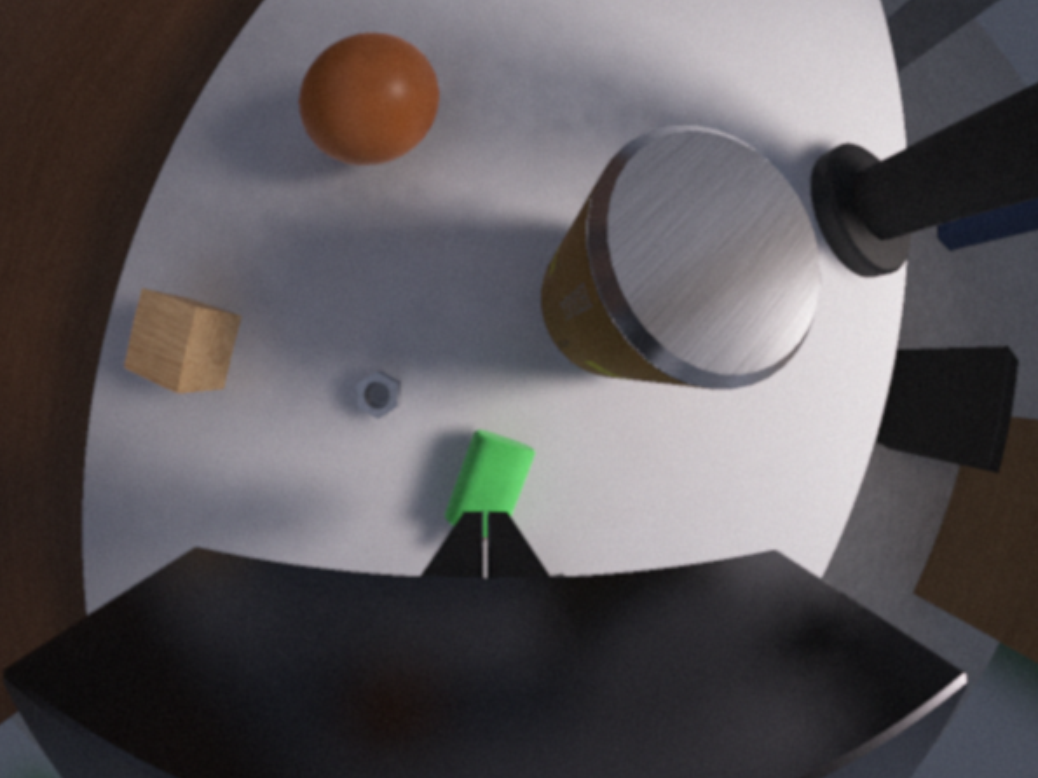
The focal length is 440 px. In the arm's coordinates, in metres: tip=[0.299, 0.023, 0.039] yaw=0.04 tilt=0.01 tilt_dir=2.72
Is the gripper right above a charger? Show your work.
Charger: pixel (491, 475)
Going straight down, the gripper lands at: (486, 498)
Error right in the picture: about 0.002 m
Error up in the picture: about 0.011 m
Picture right, in the arm's axes = (cos(yaw), sin(yaw)) = (cos(0.04), sin(0.04)) = (0.999, 0.040)
Picture up, in the arm's axes = (-sin(yaw), cos(yaw)) = (-0.040, 0.999)
Move = error right * picture right + error up * picture up = 0.002 * (0.999, 0.040) + 0.011 * (-0.040, 0.999) = (0.002, 0.011) m
New position = tip + move = (0.299, 0.023) + (0.002, 0.011) = (0.301, 0.034) m
Distance to move = sqrt(0.002^2 + 0.011^2) = 0.011 m
Lined up (within 0.02 m)? 0.011 < 0.02, so yes
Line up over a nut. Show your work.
Nut: pixel (370, 403)
Going straight down, the gripper lands at: (486, 498)
Error right in the picture: about -0.055 m
Error up in the picture: about 0.040 m
Picture right, in the arm's axes = (cos(yaw), sin(yaw)) = (cos(0.04), sin(0.04)) = (0.999, 0.040)
Picture up, in the arm's axes = (-sin(yaw), cos(yaw)) = (-0.040, 0.999)
Move = error right * picture right + error up * picture up = -0.055 * (0.999, 0.040) + 0.040 * (-0.040, 0.999) = (-0.057, 0.038) m
New position = tip + move = (0.299, 0.023) + (-0.057, 0.038) = (0.242, 0.061) m
Distance to move = sqrt((-0.057)^2 + 0.038^2) = 0.069 m
Already lined up (within 0.02 m)? 0.069 >= 0.02, so no
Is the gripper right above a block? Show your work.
Block: pixel (182, 342)
Going straight down, the gripper lands at: (486, 498)
Error right in the picture: about -0.139 m
Error up in the picture: about 0.070 m
Picture right, in the arm's axes = (cos(yaw), sin(yaw)) = (cos(0.04), sin(0.04)) = (0.999, 0.040)
Picture up, in the arm's axes = (-sin(yaw), cos(yaw)) = (-0.040, 0.999)
Move = error right * picture right + error up * picture up = -0.139 * (0.999, 0.040) + 0.070 * (-0.040, 0.999) = (-0.142, 0.064) m
New position = tip + move = (0.299, 0.023) + (-0.142, 0.064) = (0.157, 0.087) m
Distance to move = sqrt((-0.142)^2 + 0.064^2) = 0.156 m
Lined up (within 0.02 m)? 0.156 >= 0.02, so no
